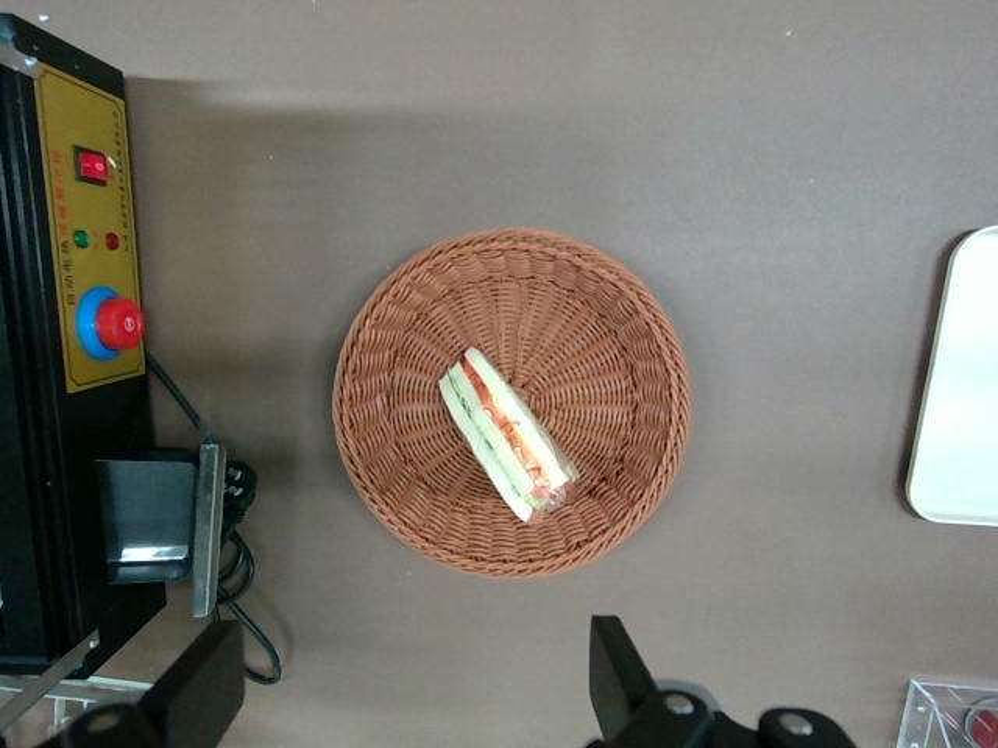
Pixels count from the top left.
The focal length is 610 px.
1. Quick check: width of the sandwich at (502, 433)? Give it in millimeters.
55 millimetres
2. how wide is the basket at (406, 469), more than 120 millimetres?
yep
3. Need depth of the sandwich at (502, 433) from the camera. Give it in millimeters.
465 millimetres
